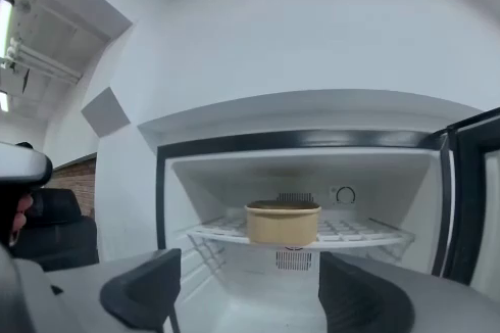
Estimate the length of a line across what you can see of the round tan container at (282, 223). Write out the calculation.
Physical span ≈ 9.1 cm
Edge pixels: (247, 222), (317, 224)
Span in the image = √((317 - 247)² + (224 - 222)²) = 70 px
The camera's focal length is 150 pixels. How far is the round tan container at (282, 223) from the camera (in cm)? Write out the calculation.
Depth = focal length · physical span / span in the image = 150 · 9.1 / 70 = 19.5 cm
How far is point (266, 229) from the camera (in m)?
0.189
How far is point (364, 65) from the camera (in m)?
0.374
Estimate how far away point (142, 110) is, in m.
0.623
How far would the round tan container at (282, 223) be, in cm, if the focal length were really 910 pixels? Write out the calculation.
Depth = focal length · physical span / span in the image = 910 · 9.1 / 70 = 118.3 cm
